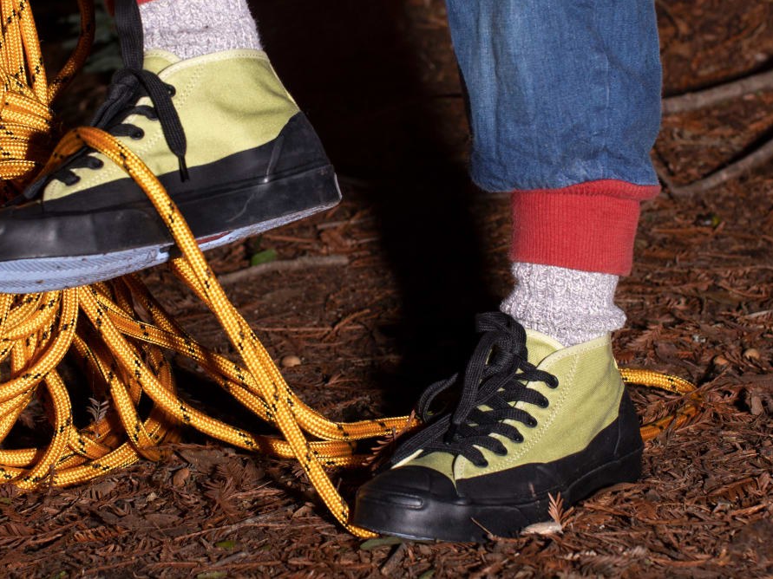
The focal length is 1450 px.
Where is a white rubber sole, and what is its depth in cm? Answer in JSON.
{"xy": [102, 263], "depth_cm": 107.5}
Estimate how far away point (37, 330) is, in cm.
121.6
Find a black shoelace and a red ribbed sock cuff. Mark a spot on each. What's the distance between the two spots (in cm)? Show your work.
Black shoelace: pixel (128, 102), depth: about 111.1 cm
Red ribbed sock cuff: pixel (579, 225), depth: about 112.4 cm
Offset in the image plane: about 35.9 cm
Depth offset = 112.4 - 111.1 = 1.3 cm
Distance = sqrt(offset in the image plane^2 + depth offset^2) = sqrt(35.9^2 + 1.3^2) = 35.9 cm
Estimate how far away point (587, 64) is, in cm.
107.8
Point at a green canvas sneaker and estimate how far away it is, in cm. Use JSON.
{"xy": [182, 146], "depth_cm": 109.3}
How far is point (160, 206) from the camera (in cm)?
105.4
